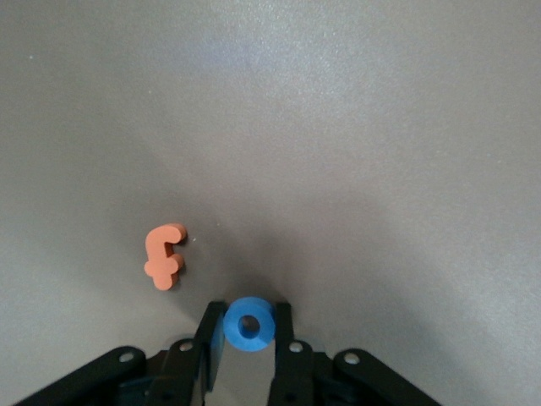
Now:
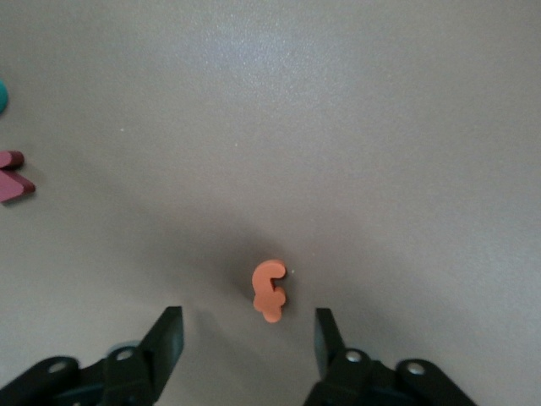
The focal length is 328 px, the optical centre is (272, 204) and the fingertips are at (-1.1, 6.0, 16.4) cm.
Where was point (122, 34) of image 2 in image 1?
out of view
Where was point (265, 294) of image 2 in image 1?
[158, 259]
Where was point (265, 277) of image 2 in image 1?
[159, 240]
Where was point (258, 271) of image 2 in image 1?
[153, 232]
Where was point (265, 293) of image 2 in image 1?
[157, 257]
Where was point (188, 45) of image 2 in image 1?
out of view
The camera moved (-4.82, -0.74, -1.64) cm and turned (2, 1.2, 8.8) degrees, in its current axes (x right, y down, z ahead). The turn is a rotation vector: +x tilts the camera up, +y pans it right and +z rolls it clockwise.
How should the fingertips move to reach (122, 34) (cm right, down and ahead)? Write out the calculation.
In image 1: out of view, so can't triangulate
Depth ~ 16.5 cm
Right of the camera ~ -7.6 cm
Down from the camera ~ -8.7 cm
From the fingertips = (right, down, depth) - fingertips = (-7.6, -8.7, 16.5) - (-1.1, 6.0, 16.4) = (-6.5, -14.7, 0.1) cm
Would closing now pinch that exact spot? no
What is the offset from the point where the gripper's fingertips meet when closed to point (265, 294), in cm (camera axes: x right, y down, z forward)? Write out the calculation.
In image 1: (158, 259)
Lens distortion: small
Corrected for the turn = (158, 259) rotated by (-2, -1.2, -8.8) degrees = (160, 289)
Shift in x = 160 - 265 = -105 px
Pixels from centre = 160 - 272 = -112 px
Depth = (focal length * move right - pixels from centre * move ahead) / shift = (328 * (-4.82) - (-112) * (-1.64)) / (-105) = (-1580.96 - 183.68) / (-105) = -1764.64 / (-105) = 16.8 cm
Right of the camera = (x - centre x) * depth / focal length = (265 - 272) * 16.8 / 328 = -0.4 cm
Down from the camera = (y - centre y) * depth / focal length = (294 - 204) * 16.8 / 328 = 4.6 cm
From the fingertips = (right, down, depth) - fingertips = (-0.4, 4.6, 16.8) - (-1.1, 6.0, 16.4) = (0.7, -1.4, 0.4) cm
Would closing now pinch that exact spot? maybe
